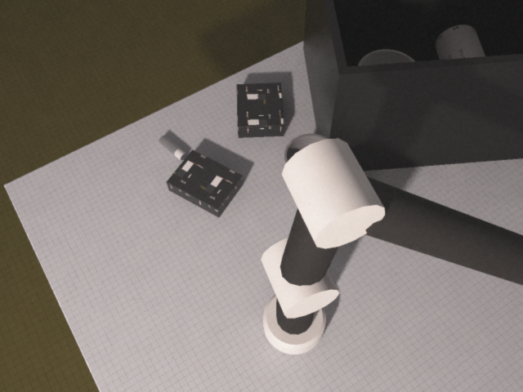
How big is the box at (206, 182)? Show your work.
Actual size: about 9.4 cm
Opposite edges: (178, 167), (233, 197)
Size in pixels = sqrt((233 - 178)^2 + (197 - 167)^2) = 63 px
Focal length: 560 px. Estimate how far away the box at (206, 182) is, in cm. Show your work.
Depth = focal length * actual size / size in pixels = 560 * 9.4 / 63 = 83.6 cm
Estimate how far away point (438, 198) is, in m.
0.817
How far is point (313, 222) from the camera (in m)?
0.419
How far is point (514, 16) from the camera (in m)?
0.931
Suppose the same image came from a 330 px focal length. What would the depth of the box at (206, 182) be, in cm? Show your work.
Depth = focal length * actual size / size in pixels = 330 * 9.4 / 63 = 49.2 cm
